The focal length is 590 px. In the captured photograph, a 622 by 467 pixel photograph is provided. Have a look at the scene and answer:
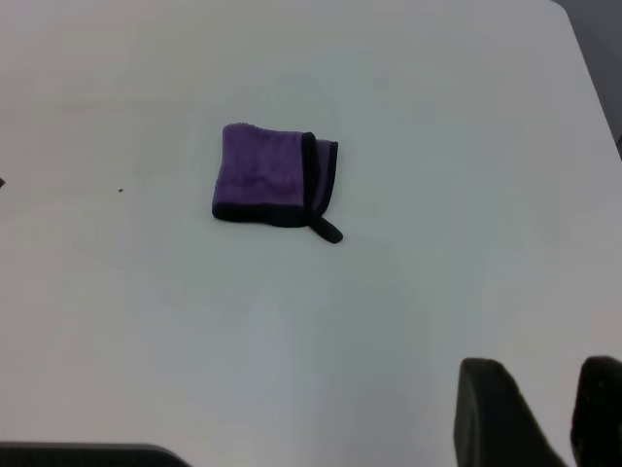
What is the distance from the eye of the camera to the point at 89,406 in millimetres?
473

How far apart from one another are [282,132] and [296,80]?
3.70 inches

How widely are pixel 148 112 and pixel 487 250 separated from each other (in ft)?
1.252

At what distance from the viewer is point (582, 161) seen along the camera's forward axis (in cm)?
61.9

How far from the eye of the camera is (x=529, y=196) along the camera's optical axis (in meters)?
0.594

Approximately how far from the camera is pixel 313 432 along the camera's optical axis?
465 mm

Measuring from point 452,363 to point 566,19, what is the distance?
1.613 feet

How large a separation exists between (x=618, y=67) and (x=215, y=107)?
1.828 feet

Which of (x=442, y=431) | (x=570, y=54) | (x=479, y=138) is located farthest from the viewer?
(x=570, y=54)

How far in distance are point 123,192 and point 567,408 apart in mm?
443

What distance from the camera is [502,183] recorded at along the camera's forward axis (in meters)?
0.602

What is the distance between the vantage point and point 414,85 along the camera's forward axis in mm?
674

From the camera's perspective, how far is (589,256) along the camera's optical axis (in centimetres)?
55.8

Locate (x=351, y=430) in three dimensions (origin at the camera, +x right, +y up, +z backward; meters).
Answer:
(0.036, -0.151, -0.466)

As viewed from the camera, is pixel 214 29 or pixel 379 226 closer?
pixel 379 226

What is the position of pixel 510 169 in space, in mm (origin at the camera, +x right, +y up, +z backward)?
(211, 71, -612)

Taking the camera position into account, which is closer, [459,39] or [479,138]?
[479,138]

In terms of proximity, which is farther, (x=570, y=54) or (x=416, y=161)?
(x=570, y=54)

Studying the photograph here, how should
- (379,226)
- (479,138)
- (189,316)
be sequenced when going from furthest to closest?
(479,138)
(379,226)
(189,316)

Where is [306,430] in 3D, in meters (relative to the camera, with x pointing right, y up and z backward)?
(0.001, -0.150, -0.465)

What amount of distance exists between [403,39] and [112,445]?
1.787 ft

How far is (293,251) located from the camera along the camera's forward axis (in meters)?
0.553

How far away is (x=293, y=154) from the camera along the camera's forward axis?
59.5 cm
